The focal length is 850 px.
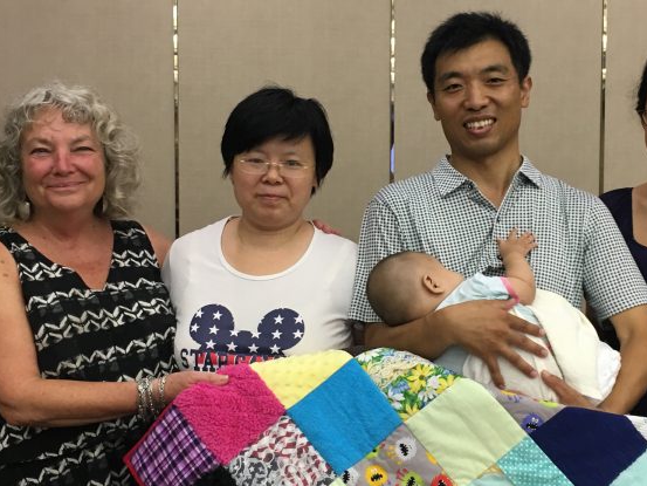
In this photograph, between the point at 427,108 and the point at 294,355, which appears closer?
the point at 294,355

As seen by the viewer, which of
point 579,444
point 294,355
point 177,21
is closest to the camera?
point 579,444

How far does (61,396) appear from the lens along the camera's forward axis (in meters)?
1.90

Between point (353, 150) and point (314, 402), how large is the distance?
5.64 ft

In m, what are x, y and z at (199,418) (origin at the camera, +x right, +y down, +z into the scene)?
(-0.25, 0.36, 1.77)

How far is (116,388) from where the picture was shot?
6.30 ft

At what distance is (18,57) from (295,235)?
1674 millimetres

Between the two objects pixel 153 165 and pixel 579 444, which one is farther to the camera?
pixel 153 165

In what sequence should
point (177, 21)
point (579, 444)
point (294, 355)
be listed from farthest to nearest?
point (177, 21)
point (294, 355)
point (579, 444)

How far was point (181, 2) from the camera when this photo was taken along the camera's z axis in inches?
129

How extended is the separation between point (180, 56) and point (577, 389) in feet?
6.96

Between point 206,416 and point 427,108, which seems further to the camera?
point 427,108

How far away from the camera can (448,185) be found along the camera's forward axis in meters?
2.11

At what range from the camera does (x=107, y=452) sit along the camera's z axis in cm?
203

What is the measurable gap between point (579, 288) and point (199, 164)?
1.74 metres

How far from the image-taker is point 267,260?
2105 millimetres

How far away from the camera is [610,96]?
3.34m

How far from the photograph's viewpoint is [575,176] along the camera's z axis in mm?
3371

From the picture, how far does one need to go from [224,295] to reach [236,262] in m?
0.10

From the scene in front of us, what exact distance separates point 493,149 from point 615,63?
1.50 meters

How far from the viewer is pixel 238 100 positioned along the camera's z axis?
3302 millimetres

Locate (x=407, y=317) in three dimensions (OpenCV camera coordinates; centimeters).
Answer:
(19, 17, 194)

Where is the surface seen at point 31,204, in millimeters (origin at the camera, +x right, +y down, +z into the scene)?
(-718, -95, 2131)
